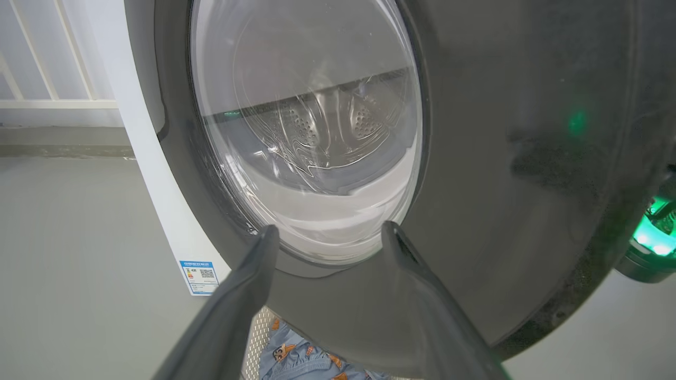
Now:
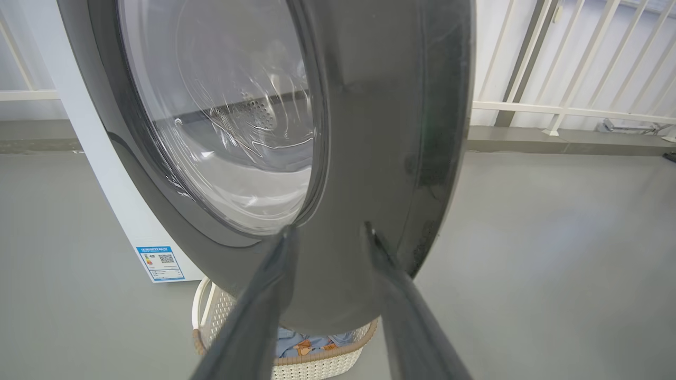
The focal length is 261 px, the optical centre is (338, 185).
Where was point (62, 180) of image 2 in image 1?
[112, 185]
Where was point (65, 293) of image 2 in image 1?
[109, 299]
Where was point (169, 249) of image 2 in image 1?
[210, 264]
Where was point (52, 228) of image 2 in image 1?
[101, 232]
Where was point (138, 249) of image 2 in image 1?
[181, 262]
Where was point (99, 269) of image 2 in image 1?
[141, 277]
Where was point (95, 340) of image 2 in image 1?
[134, 350]
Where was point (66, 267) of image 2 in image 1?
[111, 272]
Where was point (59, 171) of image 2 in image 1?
[111, 176]
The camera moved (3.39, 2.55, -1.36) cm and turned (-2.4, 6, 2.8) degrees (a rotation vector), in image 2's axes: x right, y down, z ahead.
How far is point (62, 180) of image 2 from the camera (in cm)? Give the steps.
Match in image 1: (112, 185)
Lens distortion: too large to triangulate
Depth by eye ≈ 90.6 cm
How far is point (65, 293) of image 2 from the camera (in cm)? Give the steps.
Match in image 1: (109, 299)
Lens distortion: too large to triangulate
Depth by eye ≈ 53.6 cm
